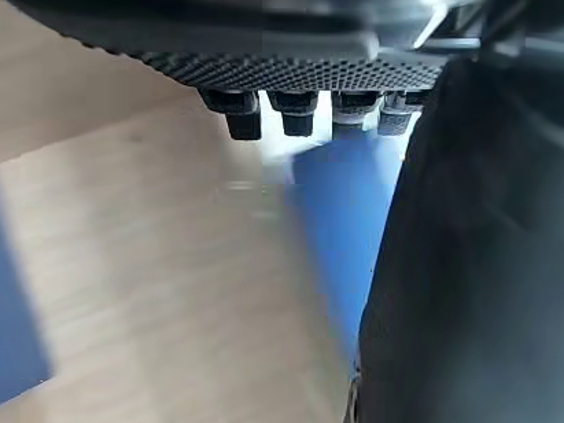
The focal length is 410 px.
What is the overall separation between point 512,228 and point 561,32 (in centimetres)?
2.2

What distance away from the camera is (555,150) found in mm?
42

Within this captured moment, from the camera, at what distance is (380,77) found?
0.229 ft

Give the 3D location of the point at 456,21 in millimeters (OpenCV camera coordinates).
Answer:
(21, -23, 46)

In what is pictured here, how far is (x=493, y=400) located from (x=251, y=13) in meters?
0.057

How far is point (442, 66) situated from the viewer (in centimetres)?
6.0

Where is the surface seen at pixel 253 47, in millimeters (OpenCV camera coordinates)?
(-4, -21, 54)

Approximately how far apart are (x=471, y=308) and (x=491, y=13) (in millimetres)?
35

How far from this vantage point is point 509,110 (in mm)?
44

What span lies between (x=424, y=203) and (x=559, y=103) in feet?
0.063

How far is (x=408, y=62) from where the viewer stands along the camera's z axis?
0.194 feet

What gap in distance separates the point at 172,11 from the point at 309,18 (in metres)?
0.016

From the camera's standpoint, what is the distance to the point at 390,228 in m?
0.062

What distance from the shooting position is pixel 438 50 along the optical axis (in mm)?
53

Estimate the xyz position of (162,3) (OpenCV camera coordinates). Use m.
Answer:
(-0.014, -0.024, 0.049)

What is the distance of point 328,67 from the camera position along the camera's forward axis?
0.215 ft

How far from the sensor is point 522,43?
1.72 inches

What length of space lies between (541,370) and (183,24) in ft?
0.201
